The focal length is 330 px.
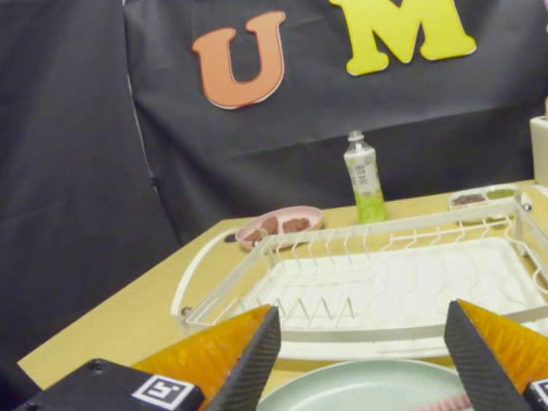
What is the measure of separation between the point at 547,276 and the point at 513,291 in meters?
0.045

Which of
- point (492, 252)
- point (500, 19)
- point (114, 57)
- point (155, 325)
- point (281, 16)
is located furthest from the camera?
point (114, 57)

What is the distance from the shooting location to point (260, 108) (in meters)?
0.948

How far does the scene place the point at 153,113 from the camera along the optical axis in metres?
1.035

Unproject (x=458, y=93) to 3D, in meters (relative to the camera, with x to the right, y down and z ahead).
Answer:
(0.457, -0.329, 0.709)

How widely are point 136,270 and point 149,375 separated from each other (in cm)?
105.3

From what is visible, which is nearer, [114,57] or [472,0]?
[472,0]

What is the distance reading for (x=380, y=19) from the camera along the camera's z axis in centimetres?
72.3

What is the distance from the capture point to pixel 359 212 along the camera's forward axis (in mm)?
671

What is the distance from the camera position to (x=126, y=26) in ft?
3.154

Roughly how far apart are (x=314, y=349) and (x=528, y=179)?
2.521 feet

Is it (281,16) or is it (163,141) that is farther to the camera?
(163,141)

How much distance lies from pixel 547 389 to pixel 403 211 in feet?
2.235

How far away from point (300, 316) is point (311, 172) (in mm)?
616

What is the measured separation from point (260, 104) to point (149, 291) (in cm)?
65.6

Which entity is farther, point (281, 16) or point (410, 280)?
point (281, 16)

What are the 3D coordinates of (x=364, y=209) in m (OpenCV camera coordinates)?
(0.181, 0.011, 0.659)

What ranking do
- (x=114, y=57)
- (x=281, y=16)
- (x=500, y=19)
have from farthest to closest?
(x=114, y=57)
(x=281, y=16)
(x=500, y=19)

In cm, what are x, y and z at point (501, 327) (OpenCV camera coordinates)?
(8.1, 5.7, 9.7)

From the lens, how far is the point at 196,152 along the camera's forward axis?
1055 mm

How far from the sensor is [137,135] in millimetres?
1073

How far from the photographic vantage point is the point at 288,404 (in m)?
0.243

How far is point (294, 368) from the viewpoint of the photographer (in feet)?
1.008
